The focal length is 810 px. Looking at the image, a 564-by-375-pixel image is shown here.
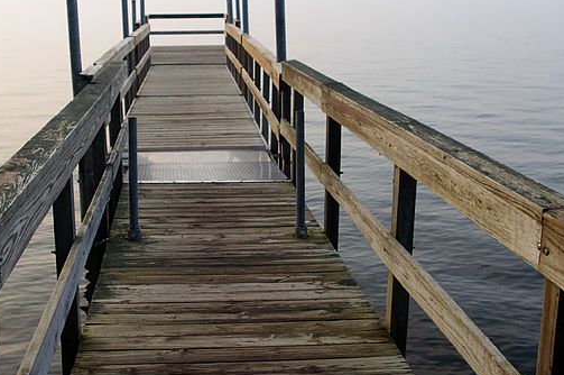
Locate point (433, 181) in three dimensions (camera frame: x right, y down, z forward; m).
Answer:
(0.52, -0.02, 2.87)

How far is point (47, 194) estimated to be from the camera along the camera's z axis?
8.77 feet

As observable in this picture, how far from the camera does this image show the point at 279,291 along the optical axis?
4333 mm

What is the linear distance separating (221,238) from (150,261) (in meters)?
0.60

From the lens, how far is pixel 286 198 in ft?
20.6

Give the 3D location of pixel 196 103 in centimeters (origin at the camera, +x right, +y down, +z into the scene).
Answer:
(-125, -123, 1187)

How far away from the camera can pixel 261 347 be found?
3650 mm

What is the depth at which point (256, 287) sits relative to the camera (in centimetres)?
438

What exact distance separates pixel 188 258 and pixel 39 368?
7.84 feet

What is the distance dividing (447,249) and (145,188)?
5.28 meters

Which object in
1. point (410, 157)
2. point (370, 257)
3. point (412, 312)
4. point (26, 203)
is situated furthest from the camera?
point (370, 257)

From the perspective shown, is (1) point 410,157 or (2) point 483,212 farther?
(1) point 410,157

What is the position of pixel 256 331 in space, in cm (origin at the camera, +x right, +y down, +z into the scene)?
(-12, 67, 381)

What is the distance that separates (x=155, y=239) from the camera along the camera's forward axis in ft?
17.1

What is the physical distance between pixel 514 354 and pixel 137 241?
428cm

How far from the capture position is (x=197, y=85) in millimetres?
14001

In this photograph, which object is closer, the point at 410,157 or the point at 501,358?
the point at 501,358

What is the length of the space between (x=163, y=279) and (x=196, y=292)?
29 cm

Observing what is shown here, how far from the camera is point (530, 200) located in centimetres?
210

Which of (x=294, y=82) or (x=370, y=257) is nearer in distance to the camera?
(x=294, y=82)

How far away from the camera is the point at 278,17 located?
25.0 ft

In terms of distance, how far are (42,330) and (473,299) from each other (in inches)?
282

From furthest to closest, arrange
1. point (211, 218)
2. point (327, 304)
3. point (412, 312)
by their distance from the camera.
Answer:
point (412, 312)
point (211, 218)
point (327, 304)
